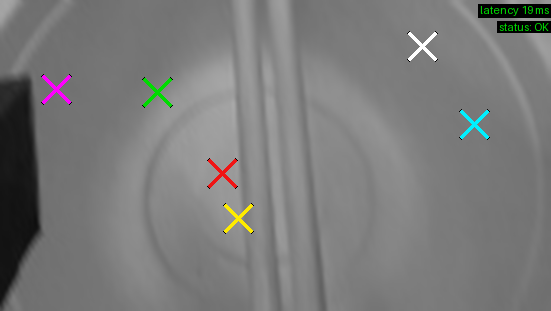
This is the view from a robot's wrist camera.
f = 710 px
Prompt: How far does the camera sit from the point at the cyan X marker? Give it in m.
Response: 0.164

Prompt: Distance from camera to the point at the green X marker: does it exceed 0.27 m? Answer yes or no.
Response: no

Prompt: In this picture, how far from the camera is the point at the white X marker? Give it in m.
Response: 0.169

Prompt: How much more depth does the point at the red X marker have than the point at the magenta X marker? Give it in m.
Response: 0.024

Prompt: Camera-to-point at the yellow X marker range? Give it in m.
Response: 0.178

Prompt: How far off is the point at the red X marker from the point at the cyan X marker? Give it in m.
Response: 0.063

